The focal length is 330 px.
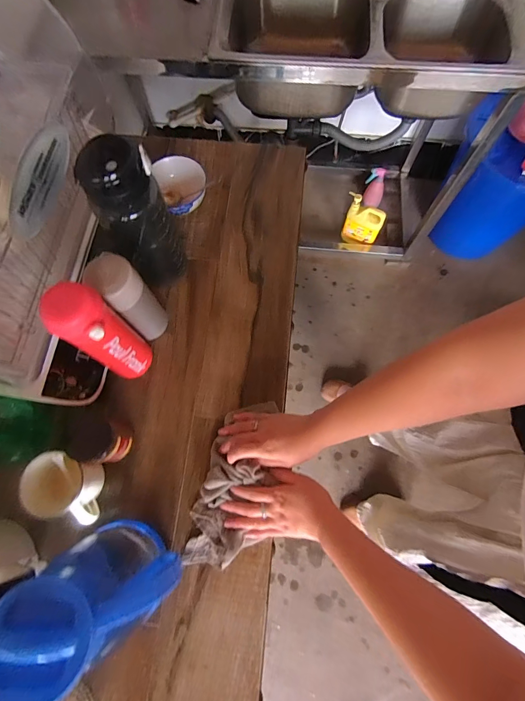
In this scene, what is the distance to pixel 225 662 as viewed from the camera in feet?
1.53

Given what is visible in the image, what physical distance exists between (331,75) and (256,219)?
0.44m

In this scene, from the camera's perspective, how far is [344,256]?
146.4 cm

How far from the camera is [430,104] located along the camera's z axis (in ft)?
2.79

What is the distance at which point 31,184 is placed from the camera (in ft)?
1.31

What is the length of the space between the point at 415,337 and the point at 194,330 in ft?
3.52

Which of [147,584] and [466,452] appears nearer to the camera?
[147,584]

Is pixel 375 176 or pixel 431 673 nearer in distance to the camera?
pixel 431 673

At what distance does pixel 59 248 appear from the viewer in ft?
1.72

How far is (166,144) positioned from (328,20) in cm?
68.0

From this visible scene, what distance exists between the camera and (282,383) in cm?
57.8

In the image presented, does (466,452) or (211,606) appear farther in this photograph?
(466,452)

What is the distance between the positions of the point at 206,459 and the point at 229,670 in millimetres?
283

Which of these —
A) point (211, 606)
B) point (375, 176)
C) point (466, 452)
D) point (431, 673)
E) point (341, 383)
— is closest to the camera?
point (431, 673)

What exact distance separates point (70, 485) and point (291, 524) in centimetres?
33.1

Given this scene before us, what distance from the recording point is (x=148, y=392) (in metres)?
0.60

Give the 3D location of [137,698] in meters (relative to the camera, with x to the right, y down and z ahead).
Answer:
(-0.171, 0.477, 0.460)

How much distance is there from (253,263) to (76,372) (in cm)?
37.0

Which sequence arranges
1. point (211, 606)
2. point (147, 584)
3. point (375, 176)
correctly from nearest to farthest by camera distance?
point (147, 584), point (211, 606), point (375, 176)

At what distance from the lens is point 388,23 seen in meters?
0.92

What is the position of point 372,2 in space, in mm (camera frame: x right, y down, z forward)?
(286, -900, 866)

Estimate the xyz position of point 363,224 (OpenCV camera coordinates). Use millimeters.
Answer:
(411, -512, 1357)

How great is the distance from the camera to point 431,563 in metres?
0.59
